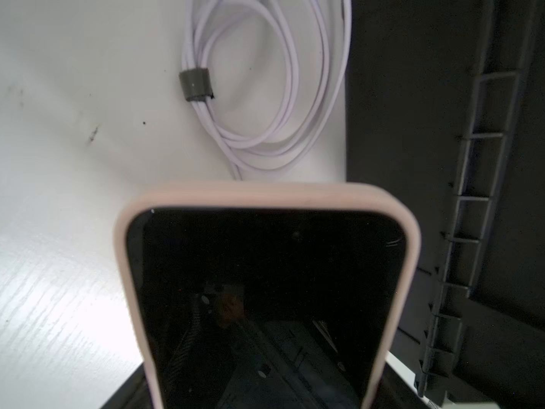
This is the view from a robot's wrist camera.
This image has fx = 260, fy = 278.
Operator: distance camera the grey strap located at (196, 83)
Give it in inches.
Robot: 5.5 inches, roughly.
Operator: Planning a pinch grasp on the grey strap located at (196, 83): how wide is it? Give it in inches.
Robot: Best guess: 0.6 inches.
